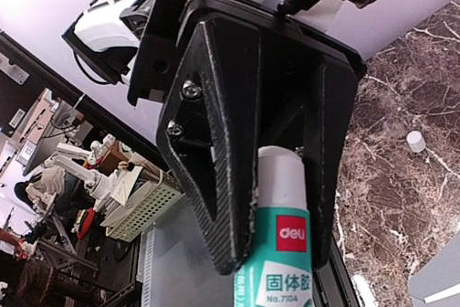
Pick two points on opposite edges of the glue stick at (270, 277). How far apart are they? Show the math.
Physical size ≈ 2.1 cm
Edge pixels: (235, 277), (311, 277)
Size in pixels = 311 - 235 = 76 px
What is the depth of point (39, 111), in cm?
311.1
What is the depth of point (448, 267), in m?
0.312
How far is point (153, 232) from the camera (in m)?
0.812
